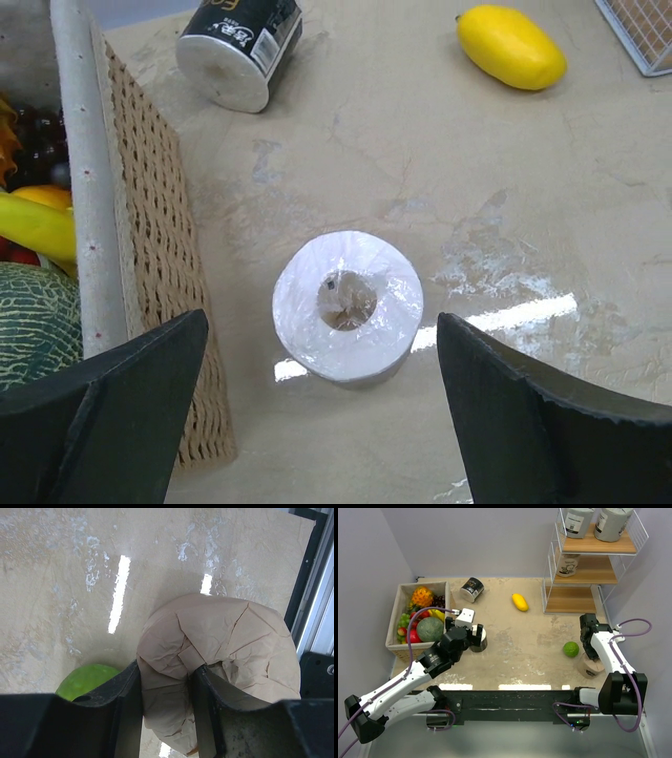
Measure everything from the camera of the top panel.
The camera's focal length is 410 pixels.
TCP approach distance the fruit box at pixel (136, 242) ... 4 inches
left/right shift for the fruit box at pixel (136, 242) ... 5 inches left
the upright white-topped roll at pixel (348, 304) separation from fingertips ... 5 inches
